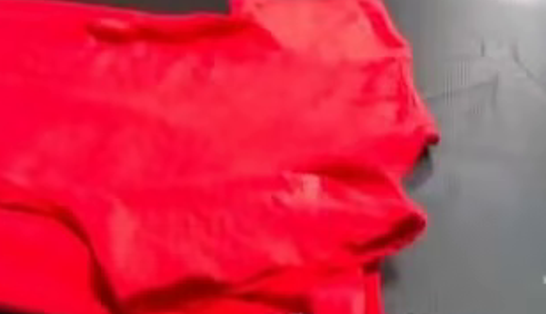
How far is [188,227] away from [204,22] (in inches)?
10.02

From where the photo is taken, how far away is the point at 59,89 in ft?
1.405

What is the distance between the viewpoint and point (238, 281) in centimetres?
27.5

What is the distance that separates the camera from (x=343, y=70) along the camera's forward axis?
0.443 meters

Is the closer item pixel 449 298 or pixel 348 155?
pixel 449 298

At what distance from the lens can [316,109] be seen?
15.68 inches

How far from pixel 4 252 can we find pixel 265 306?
0.429 ft

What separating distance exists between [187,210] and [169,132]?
0.090 metres

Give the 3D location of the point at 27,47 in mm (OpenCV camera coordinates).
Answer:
(-193, -86, 488)

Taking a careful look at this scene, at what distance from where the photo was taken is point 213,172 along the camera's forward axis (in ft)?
1.095

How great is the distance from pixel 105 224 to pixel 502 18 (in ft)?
1.409

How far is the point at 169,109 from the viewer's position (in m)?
0.402

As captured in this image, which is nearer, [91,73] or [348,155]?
[348,155]

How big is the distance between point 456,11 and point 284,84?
9.35 inches

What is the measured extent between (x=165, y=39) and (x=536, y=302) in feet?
1.147

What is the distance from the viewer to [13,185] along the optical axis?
1.068 feet

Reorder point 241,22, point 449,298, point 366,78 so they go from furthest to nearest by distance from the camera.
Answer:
1. point 241,22
2. point 366,78
3. point 449,298

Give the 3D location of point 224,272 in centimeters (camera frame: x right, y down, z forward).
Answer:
(-2.3, 5.5, 27.7)

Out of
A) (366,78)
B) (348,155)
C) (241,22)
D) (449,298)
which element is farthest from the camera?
(241,22)

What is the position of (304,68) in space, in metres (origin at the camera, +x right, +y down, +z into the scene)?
(0.025, -0.067, 0.448)

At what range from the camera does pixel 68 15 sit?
1.718ft

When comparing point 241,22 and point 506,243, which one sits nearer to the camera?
point 506,243

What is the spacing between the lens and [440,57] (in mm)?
485
